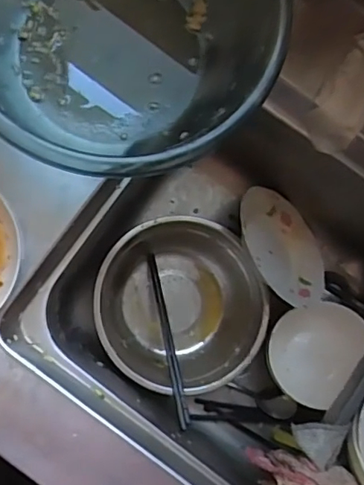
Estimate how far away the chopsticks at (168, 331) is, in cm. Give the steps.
Opposite edges: (151, 253), (185, 430)
Real size ≈ 24.8 cm
Size in pixels = √((185 - 151)² + (430 - 253)²) = 180 px
Focal length ≈ 530 px
Depth = focal length · real size / size in pixels = 530 · 24.8 / 180 = 73.0 cm
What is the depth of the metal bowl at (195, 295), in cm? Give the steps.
Opposite edges: (185, 216), (186, 395)
Real size ≈ 25.4 cm
Size in pixels = √((186 - 185)² + (395 - 216)²) = 179 px
Depth = focal length · real size / size in pixels = 530 · 25.4 / 179 = 75.2 cm
